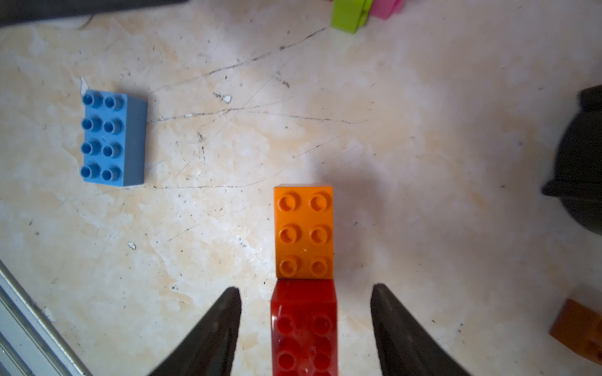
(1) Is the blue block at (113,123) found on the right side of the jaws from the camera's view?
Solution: no
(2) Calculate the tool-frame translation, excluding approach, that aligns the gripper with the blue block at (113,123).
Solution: The sideways and vertical offset from the gripper's axis to the blue block at (113,123) is 13.5 cm to the left and 5.8 cm up.
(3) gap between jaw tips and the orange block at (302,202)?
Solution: Close to 4.5 cm.
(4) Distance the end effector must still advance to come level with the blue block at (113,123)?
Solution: 8.9 cm.
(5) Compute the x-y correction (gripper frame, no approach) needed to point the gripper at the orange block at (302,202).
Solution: Move the gripper 0.1 cm to the left and 3.0 cm up.
